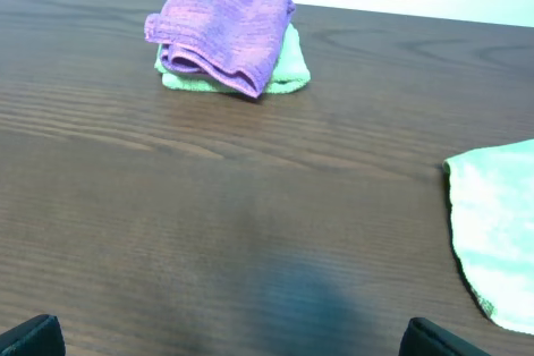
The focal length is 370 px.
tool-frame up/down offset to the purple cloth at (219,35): 6.3 centimeters up
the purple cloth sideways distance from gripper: 0.9 centimeters to the left
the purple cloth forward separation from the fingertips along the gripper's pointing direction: 31.8 centimeters
